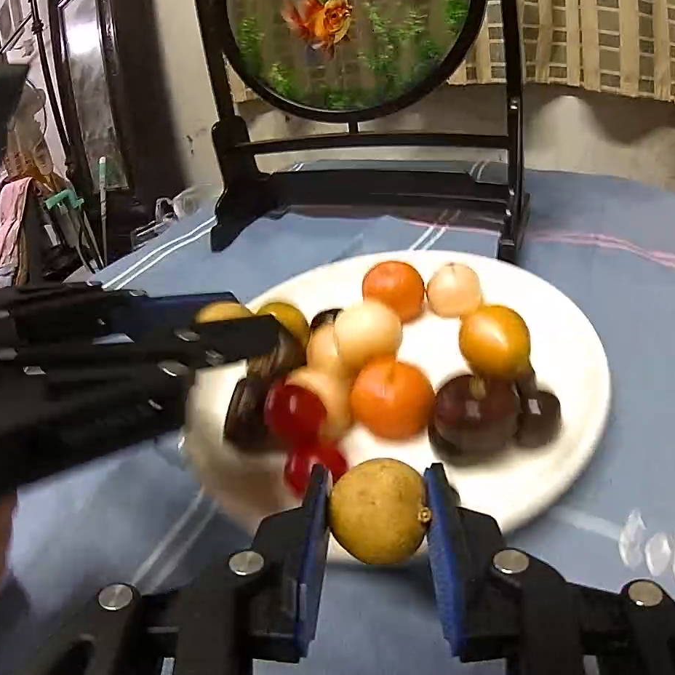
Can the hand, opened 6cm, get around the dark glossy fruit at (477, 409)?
yes
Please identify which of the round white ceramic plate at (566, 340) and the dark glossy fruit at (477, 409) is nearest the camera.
the dark glossy fruit
